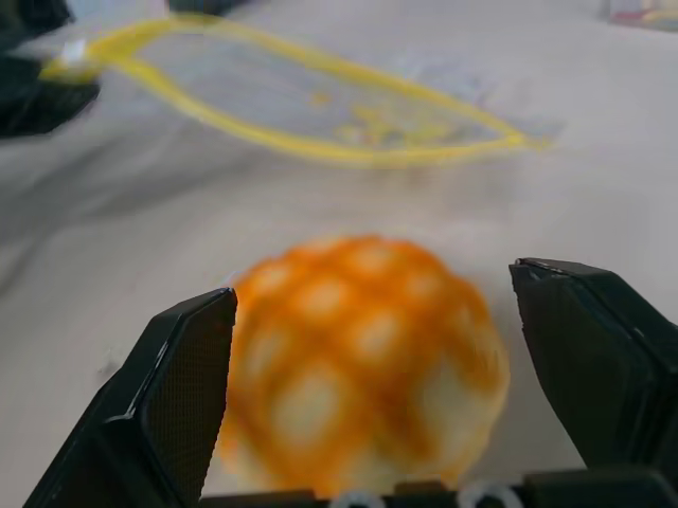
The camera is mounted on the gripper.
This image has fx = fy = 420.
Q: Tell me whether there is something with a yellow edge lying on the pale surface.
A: Yes, there is.
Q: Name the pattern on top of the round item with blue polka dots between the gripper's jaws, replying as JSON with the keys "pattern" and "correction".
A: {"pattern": "crisscross", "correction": "The round item has no blue polka dots; it has orange-brown crisscross lines over a paler base."}
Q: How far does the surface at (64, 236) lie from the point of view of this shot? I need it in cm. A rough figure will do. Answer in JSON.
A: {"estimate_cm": 20}
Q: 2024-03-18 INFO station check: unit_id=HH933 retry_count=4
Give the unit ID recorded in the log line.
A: HH933
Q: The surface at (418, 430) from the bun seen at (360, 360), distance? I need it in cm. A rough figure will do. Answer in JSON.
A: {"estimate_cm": 2}
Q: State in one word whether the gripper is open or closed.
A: Open
